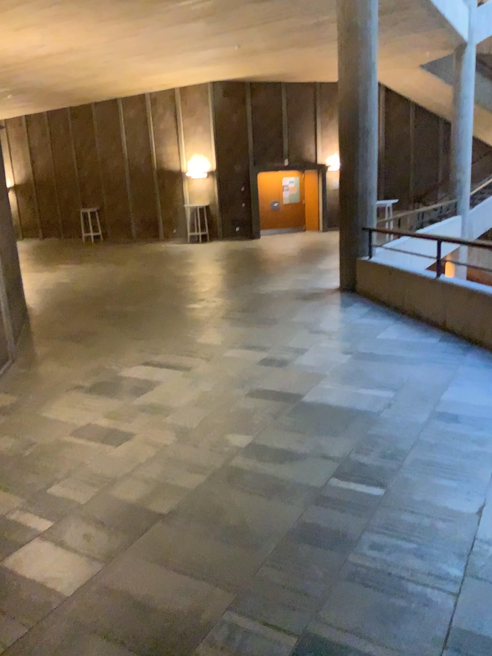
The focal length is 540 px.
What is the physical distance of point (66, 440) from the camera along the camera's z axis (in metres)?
3.58

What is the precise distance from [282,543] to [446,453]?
1.25m

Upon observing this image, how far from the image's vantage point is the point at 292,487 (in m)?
2.89

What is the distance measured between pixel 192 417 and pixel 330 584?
185 cm

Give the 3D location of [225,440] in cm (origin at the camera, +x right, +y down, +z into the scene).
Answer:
(-12, 76, 346)

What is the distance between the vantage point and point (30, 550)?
2.47 m

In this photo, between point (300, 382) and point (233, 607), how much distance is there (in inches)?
97.0

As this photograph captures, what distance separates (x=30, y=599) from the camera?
7.09 feet

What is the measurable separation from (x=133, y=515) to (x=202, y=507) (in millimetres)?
346

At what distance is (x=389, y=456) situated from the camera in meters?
3.15

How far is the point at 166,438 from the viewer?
3543 mm

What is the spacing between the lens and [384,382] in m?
4.33

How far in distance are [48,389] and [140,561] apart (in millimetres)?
2535

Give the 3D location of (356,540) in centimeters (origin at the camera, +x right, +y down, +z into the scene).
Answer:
(50, 98, 243)

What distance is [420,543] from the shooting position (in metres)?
2.39

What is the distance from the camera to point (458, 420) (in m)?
3.58

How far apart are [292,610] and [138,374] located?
9.90 ft

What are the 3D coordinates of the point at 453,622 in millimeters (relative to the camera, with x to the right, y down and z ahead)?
(751, 1087, 1960)
